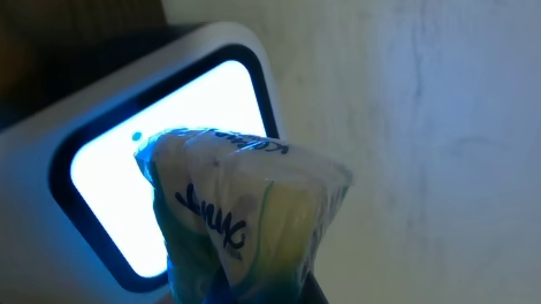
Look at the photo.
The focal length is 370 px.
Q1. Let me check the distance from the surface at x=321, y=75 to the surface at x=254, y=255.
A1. ~140 millimetres

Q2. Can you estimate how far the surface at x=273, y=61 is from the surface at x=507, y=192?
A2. ~135 millimetres

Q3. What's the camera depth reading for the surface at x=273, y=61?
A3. ~205 millimetres

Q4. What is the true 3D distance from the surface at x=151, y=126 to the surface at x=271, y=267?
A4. ~66 millimetres

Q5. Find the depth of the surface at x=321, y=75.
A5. ~197 millimetres

